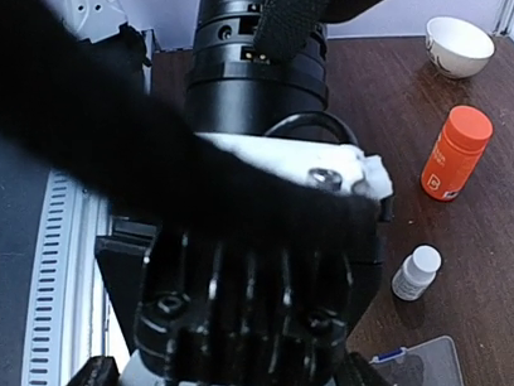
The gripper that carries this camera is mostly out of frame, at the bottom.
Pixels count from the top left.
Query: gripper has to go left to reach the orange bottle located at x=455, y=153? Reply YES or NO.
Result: NO
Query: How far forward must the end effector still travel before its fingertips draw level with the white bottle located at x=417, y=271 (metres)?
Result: 0.211 metres
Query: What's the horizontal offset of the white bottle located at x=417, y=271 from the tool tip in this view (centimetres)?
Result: Right: 17.6 centimetres
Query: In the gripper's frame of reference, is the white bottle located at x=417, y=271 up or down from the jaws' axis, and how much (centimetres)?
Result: Down: 15.4 centimetres
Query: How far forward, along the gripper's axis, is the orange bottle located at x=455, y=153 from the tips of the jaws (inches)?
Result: 12.1 inches
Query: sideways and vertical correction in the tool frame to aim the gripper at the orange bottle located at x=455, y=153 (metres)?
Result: Right: 0.247 metres / down: 0.081 metres
